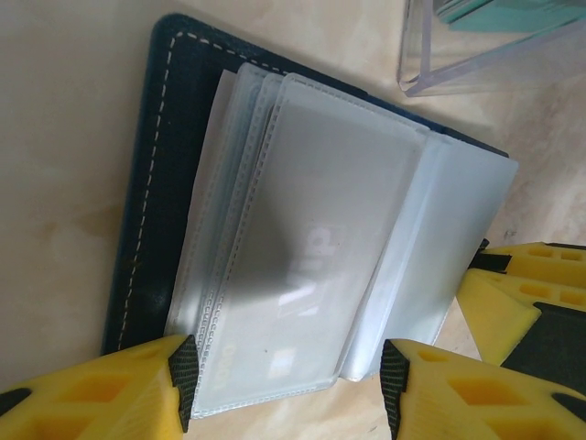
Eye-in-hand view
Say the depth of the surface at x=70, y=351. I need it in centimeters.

About 8.3 cm.

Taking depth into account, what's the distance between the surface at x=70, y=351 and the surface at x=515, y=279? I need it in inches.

I get 6.3 in.

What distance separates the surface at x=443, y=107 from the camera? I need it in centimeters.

About 13.1 cm.

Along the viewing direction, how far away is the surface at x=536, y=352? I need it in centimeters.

The surface at x=536, y=352 sits about 13.0 cm away.

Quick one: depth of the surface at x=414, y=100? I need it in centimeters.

Depth: 12.0 cm.

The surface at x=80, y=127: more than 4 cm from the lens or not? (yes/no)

Yes.

